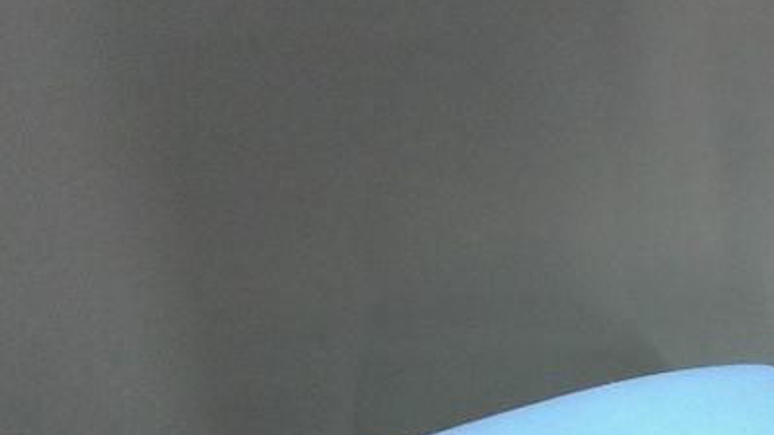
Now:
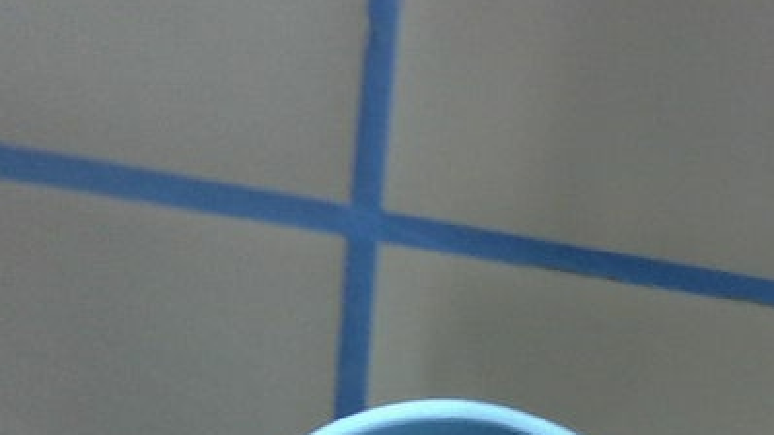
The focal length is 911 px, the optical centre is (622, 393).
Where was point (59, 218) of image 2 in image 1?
out of view
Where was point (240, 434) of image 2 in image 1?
out of view
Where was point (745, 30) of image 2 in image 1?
out of view
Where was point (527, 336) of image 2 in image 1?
out of view
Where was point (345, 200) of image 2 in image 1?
out of view
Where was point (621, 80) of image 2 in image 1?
out of view
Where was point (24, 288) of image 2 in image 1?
out of view
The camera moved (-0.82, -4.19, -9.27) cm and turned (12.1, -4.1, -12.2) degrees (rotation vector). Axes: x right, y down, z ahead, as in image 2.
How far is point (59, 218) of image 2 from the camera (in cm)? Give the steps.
Match in image 1: out of view, so can't triangulate
Estimated depth ~ 24.7 cm
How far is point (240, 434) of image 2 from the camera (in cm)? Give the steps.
Match in image 1: out of view, so can't triangulate
Estimated depth ~ 27.1 cm
